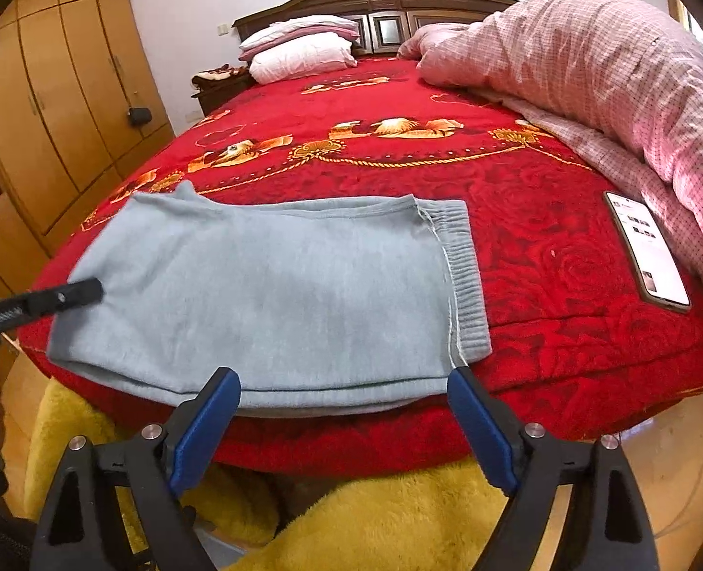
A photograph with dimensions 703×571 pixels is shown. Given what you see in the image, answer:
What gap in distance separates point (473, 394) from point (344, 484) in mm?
121

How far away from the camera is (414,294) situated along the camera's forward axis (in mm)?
171

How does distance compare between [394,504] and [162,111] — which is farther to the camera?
[162,111]

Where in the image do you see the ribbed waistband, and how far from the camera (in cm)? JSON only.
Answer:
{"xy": [464, 275], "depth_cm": 16.8}

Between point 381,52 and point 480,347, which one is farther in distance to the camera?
point 381,52

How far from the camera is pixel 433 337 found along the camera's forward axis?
0.15 meters

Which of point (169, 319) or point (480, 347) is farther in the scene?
point (169, 319)

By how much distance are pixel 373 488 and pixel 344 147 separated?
37.6cm

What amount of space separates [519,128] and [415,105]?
21.4cm

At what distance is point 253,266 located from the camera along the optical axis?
210 millimetres

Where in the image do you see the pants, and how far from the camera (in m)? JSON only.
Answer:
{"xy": [272, 285], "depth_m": 0.200}

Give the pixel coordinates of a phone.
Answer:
(646,251)

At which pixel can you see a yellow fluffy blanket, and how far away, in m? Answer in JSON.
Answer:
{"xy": [368, 529], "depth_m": 0.122}

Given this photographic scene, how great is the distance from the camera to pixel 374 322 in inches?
6.62

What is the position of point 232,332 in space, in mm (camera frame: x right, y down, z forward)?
(-79, 31, 183)

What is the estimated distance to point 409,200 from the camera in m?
0.21

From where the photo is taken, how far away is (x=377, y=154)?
0.33m

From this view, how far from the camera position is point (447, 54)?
18.87 inches

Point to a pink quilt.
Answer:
(608, 74)

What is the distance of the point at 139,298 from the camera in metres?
0.19

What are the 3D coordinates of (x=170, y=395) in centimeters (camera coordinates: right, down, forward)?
(-11.8, 7.2, 15.6)

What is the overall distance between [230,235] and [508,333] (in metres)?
0.22
